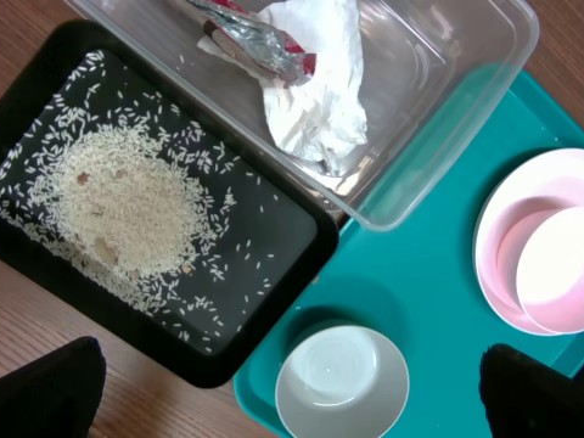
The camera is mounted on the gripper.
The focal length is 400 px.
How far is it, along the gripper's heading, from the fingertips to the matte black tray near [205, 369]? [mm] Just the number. 200
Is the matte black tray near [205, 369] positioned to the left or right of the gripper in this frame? left
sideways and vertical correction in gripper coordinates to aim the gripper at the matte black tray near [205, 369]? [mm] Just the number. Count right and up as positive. (-84, -217)
